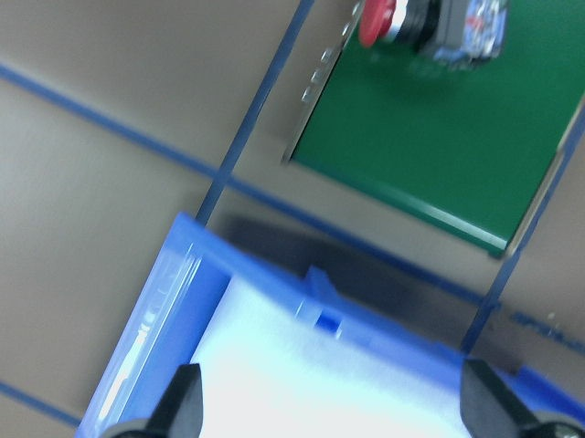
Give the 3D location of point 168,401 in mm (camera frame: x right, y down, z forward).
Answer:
(-36, 51, 120)

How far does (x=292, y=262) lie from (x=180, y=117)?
0.15m

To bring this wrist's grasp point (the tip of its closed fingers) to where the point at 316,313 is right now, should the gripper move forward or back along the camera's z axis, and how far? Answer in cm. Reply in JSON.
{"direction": "forward", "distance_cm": 4.5}

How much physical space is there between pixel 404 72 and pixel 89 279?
0.931 feet

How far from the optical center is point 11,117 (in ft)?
1.10

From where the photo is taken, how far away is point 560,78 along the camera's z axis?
0.872 ft

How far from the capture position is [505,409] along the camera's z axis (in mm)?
113

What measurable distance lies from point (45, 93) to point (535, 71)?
1.166 feet

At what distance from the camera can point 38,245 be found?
34.0 cm

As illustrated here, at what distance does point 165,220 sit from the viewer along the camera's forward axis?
34.0 centimetres

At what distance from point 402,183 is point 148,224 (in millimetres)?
200

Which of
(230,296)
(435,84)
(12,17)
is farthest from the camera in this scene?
(12,17)

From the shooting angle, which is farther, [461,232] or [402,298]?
[402,298]

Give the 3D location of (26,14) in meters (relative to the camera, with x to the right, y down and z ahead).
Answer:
(-0.211, -0.163, 0.332)

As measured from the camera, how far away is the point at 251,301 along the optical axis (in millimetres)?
309

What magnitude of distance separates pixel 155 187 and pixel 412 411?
26.1cm

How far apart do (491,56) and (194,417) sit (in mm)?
237

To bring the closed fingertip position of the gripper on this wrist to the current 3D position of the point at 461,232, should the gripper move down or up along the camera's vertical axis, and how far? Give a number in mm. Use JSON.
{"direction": "up", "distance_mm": 50}

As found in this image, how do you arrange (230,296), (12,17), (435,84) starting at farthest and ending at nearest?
(12,17) > (230,296) > (435,84)

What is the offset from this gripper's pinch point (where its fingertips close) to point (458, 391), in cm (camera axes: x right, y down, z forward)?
(7.0, 2.9, 5.4)

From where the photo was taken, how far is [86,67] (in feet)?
1.10

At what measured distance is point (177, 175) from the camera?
1.110ft

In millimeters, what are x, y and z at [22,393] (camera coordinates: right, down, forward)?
(-223, 142, 345)

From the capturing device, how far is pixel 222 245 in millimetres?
250

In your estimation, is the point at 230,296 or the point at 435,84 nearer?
the point at 435,84

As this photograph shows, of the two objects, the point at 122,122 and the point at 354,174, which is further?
the point at 122,122

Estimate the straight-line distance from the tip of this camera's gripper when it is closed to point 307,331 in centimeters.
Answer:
15.0
